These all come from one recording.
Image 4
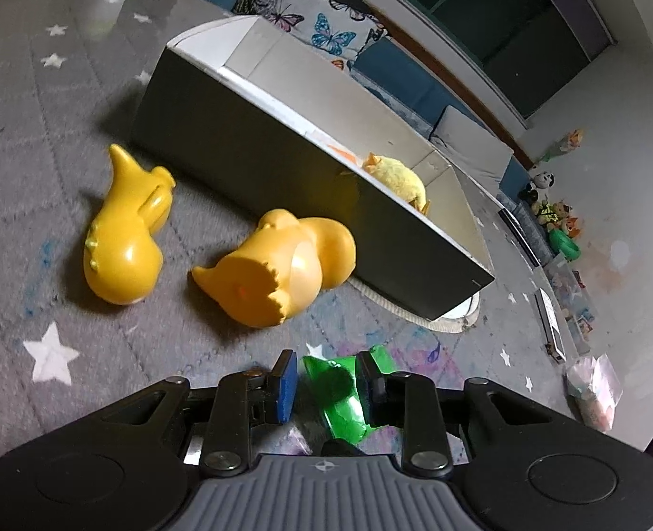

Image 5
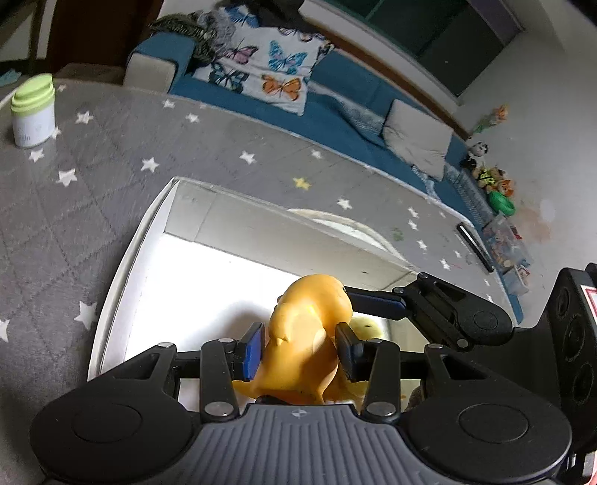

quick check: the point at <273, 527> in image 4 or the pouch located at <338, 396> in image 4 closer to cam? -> The point at <273, 527> in image 4
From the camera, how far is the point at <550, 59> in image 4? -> Roughly 2235 mm
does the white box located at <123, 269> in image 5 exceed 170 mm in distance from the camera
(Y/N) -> N
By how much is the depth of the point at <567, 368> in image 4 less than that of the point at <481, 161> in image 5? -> 1516 mm
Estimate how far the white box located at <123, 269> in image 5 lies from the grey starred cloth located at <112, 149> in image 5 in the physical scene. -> Roughly 216 mm
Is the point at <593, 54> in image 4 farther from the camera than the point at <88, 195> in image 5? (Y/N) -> Y
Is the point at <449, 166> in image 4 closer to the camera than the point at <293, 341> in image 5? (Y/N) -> N
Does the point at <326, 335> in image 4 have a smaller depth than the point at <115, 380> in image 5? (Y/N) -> N
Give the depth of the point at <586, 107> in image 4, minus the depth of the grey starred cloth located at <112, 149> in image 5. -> 1895 mm
